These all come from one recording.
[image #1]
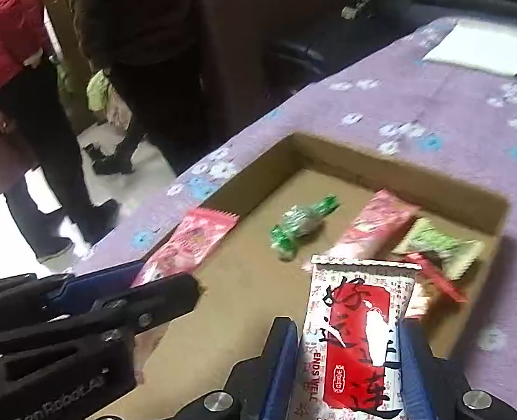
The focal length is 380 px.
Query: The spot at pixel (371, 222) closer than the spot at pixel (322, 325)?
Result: Nope.
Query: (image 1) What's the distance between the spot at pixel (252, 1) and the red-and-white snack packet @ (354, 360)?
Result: 1344 millimeters.
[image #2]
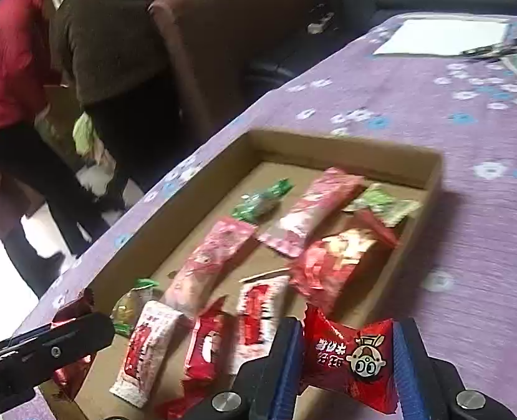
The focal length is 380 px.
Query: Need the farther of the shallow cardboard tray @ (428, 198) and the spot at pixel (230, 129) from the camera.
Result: The spot at pixel (230, 129).
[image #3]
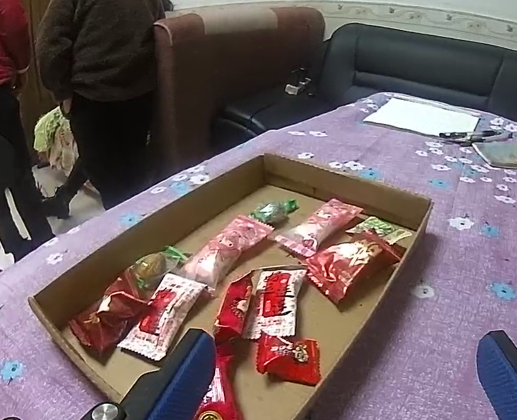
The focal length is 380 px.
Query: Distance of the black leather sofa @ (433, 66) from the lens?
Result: 1372 millimeters.
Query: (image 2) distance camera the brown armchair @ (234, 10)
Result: 1298 millimeters.
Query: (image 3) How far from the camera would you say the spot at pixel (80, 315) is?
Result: 275 millimeters.
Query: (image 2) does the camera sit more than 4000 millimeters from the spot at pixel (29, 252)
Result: Nope.
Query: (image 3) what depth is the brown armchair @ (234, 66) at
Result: 1474 millimeters.
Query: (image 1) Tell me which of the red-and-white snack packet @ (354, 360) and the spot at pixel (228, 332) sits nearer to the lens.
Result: The red-and-white snack packet @ (354, 360).
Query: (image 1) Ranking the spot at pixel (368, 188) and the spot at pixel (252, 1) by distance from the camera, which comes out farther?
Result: The spot at pixel (252, 1).
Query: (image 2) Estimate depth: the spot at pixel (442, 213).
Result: 253 millimeters.
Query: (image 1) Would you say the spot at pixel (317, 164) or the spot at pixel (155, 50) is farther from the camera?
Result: The spot at pixel (155, 50).
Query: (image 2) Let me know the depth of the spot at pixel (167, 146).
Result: 1429 millimeters.
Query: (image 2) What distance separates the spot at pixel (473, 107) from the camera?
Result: 341 millimeters.
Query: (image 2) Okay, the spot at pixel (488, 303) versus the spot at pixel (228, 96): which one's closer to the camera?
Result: The spot at pixel (488, 303).
